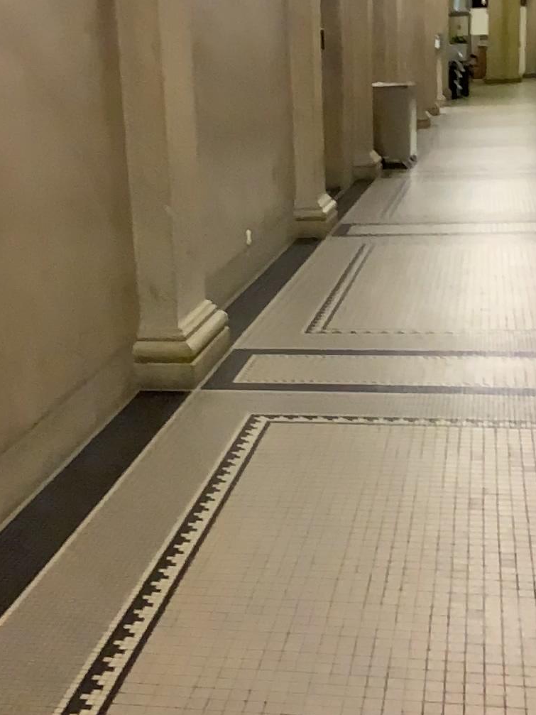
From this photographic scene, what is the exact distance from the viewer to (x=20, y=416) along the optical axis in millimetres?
3772

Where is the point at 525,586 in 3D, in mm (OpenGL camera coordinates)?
(689, -613, -3046)

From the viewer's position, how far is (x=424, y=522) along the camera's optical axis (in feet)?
11.5

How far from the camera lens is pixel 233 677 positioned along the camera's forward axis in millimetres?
2675

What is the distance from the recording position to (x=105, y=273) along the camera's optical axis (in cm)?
469

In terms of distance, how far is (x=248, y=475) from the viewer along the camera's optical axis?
3964 mm

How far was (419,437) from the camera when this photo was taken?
425cm

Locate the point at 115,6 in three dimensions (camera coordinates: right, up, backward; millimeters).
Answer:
(-627, 1445, -4617)

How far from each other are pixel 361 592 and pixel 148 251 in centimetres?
226

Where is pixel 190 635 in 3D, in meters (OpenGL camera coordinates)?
(-0.20, -0.70, -2.88)

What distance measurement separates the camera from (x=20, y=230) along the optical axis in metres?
3.76

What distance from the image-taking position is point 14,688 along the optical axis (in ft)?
8.70

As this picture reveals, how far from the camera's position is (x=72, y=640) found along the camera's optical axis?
2.87 metres
